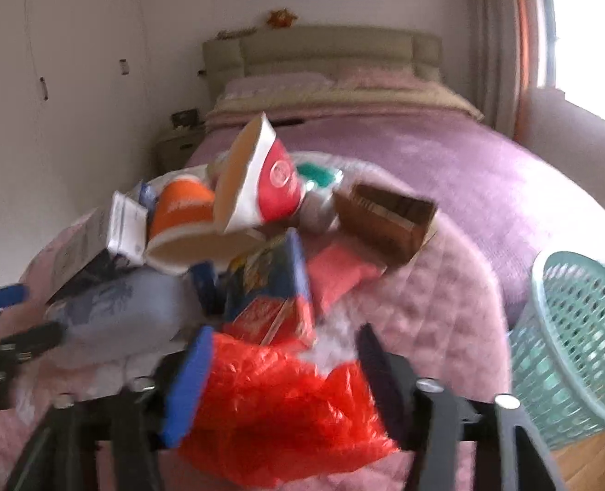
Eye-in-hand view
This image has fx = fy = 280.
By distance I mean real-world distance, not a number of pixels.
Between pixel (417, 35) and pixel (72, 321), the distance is 8.4 feet.
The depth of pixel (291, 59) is 5.8 feet.
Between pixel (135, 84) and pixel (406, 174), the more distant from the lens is pixel (135, 84).
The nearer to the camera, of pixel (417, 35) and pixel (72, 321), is pixel (72, 321).
